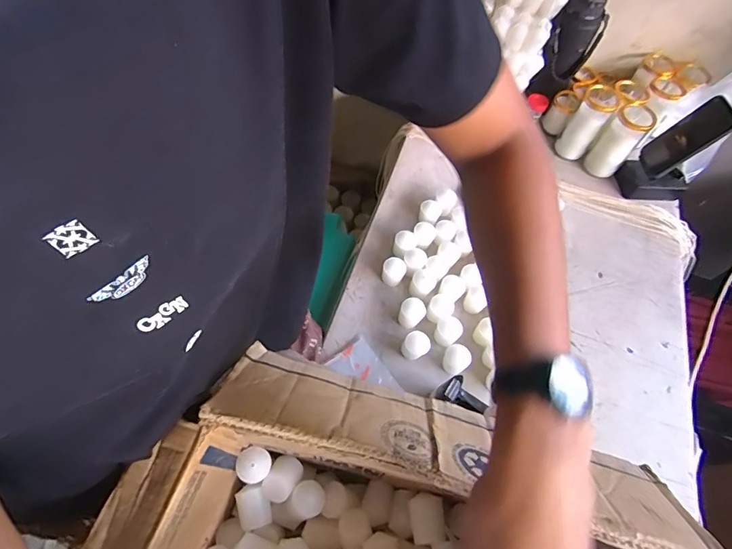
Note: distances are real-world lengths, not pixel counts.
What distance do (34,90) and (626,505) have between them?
44.2cm

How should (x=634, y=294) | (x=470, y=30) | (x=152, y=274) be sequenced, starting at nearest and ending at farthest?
(x=152, y=274), (x=470, y=30), (x=634, y=294)

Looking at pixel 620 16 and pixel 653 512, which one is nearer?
pixel 653 512

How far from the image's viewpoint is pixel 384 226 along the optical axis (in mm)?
806

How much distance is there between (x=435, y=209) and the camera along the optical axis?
0.79m

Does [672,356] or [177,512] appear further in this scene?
[672,356]

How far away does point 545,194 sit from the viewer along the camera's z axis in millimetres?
287

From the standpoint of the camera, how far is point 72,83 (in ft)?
0.47

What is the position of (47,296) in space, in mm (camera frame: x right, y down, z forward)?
(-133, 9, 177)

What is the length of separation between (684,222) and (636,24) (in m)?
0.46

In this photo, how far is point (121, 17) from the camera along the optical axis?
0.14 meters

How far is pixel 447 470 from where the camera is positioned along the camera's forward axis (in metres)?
0.31

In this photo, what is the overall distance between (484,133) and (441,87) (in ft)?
0.27

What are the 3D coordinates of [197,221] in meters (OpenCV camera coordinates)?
(-0.082, -0.026, 0.205)

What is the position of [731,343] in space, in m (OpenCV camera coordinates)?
(0.986, 0.186, 1.136)

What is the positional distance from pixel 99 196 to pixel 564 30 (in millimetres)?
965

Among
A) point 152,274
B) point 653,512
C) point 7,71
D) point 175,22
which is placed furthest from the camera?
point 653,512

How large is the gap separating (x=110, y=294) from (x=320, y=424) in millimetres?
185

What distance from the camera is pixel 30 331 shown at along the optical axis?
0.591ft

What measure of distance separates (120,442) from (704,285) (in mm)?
1424

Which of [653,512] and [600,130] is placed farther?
[600,130]

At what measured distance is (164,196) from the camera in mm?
184

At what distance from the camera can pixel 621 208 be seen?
887mm
